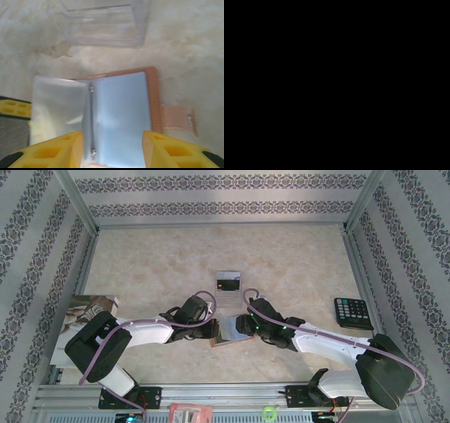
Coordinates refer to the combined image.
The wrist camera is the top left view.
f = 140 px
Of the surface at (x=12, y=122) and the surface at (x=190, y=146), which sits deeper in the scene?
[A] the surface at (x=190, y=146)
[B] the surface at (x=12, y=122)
[B] the surface at (x=12, y=122)

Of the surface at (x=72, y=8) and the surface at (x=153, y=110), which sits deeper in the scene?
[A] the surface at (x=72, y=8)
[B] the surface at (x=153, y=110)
[A] the surface at (x=72, y=8)

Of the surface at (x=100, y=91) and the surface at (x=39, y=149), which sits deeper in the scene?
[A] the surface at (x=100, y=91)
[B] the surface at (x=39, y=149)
[A] the surface at (x=100, y=91)

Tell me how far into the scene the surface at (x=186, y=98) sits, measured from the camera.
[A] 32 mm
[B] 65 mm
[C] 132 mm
[C] 132 mm

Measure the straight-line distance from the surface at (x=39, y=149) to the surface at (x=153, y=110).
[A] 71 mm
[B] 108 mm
[B] 108 mm

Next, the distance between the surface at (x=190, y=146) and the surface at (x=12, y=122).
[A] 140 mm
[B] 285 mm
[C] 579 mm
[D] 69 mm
[A] 140 mm

